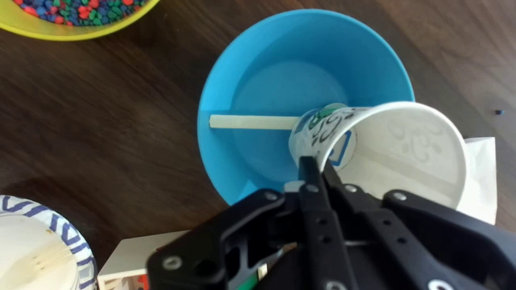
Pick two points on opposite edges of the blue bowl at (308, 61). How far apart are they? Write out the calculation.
Real size ≈ 16.1 cm
Edges: (200, 152), (377, 33)
Size in pixels = sqrt((377 - 200)^2 + (152 - 33)^2) = 213 px
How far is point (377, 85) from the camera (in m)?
0.26
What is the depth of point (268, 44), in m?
0.24
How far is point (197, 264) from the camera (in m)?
0.09
